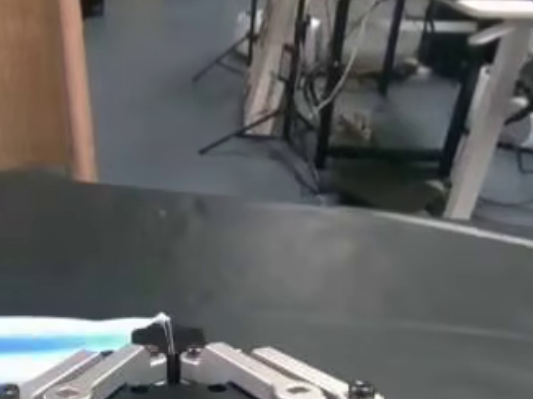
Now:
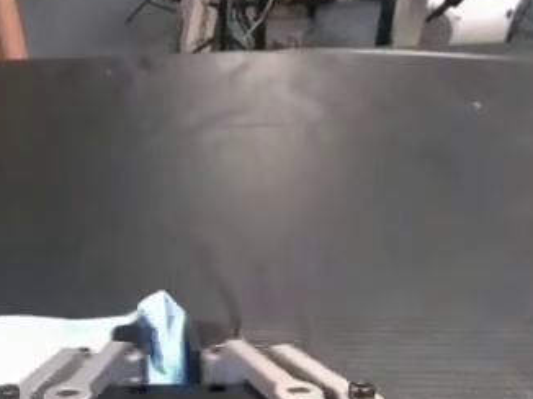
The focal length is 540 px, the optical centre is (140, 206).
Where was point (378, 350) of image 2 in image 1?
out of view
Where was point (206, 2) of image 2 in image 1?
[275, 74]
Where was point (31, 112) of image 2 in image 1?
[79, 256]
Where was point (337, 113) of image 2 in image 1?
[397, 311]
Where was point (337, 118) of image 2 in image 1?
[397, 318]
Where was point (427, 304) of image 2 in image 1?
out of view
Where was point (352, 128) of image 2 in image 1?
[412, 335]
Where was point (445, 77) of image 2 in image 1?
[522, 275]
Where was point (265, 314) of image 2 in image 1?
out of view
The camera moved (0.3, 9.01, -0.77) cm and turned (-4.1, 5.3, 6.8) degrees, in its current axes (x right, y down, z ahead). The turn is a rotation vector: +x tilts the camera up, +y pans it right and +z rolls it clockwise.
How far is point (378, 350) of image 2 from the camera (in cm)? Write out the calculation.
In image 1: out of view, so can't triangulate
Depth ≈ 21.8 cm
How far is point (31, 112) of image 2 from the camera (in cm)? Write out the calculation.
In image 1: (79, 256)
Lens distortion: small
Without the rotation = (79, 256) rotated by (4.1, -5.3, -6.8) degrees = (32, 228)
Disparity in y = 228 - 112 = 116 px
Pixels from centre = 228 - 206 = 22 px
Depth = (focal length × move down - pixels from centre × move ahead) / disparity = (540 × 9.01 - 22 × (-0.77)) / 116 = (4865.4 - (-16.94)) / 116 = 4882.34 / 116 = 42.1 cm
